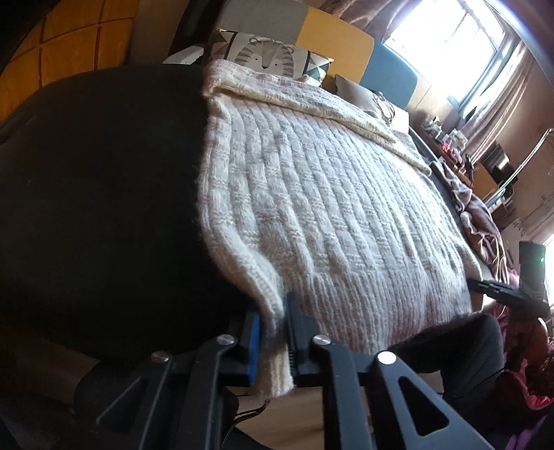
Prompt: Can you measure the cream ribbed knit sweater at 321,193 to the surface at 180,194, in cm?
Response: about 12.1 cm

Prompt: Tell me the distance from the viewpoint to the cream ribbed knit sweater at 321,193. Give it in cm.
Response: about 18.5 cm

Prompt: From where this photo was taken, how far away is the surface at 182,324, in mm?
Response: about 111 mm

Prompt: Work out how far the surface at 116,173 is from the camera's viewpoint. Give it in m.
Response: about 0.141 m

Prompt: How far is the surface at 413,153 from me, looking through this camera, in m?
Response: about 0.405 m

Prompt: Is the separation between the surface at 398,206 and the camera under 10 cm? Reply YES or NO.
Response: NO

